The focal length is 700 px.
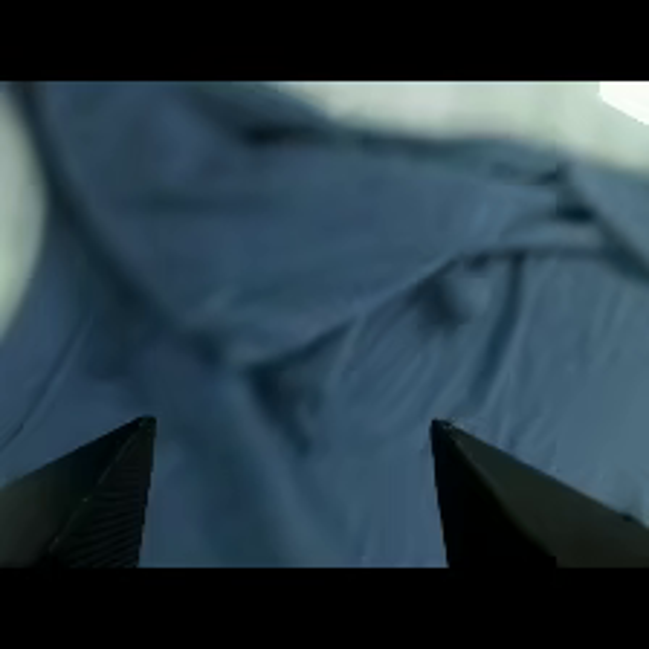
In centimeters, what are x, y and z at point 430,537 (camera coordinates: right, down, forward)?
(7.7, 12.2, 42.1)

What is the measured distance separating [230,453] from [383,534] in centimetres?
12.5

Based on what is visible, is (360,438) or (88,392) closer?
(88,392)

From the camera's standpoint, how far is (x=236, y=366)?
0.32m

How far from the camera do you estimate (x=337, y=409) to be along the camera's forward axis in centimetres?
35.8

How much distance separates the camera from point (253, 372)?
12.64 inches

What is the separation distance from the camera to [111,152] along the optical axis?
265 mm

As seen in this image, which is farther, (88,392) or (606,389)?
(606,389)

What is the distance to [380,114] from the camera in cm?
35.4

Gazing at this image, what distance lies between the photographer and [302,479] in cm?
34.9

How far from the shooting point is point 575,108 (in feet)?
1.55

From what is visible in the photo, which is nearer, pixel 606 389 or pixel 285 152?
pixel 285 152

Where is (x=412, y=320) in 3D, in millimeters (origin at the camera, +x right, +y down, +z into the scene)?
(62, -9, 388)

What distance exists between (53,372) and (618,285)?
1.443 feet

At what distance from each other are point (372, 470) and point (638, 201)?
328mm

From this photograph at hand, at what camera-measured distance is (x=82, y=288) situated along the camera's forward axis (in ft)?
0.86

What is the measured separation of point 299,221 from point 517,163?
0.18m

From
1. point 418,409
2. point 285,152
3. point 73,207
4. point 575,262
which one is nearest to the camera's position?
point 73,207

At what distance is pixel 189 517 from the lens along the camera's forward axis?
0.31 m

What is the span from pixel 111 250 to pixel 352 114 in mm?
143

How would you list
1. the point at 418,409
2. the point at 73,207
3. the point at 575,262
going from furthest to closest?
the point at 575,262 > the point at 418,409 > the point at 73,207

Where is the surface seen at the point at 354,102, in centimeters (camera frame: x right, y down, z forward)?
(2.6, -11.5, 34.2)

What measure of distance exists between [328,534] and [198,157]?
0.20 meters
